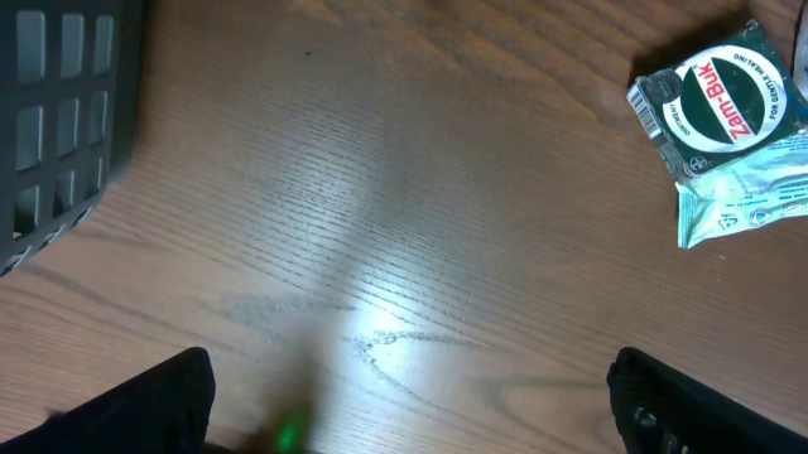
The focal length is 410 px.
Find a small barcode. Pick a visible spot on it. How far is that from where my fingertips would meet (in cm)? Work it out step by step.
Where the fingertips would meet: pixel (402, 373), depth ≈ 9.5 cm
Small barcode: pixel (640, 106), depth ≈ 23.0 cm
Forward = object depth - fingertip depth = 23.0 - 9.5 = 13.5 cm
Right of the fingertips ≈ 13.3 cm
Down from the fingertips ≈ -10.3 cm
Total distance = sqrt(forward^2 + right^2 + down^2) = sqrt(13.5^2 + 13.3^2 + (-10.3)^2) = 21.6 cm
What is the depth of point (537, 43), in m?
0.236
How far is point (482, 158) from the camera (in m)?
0.263
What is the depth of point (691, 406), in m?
0.068
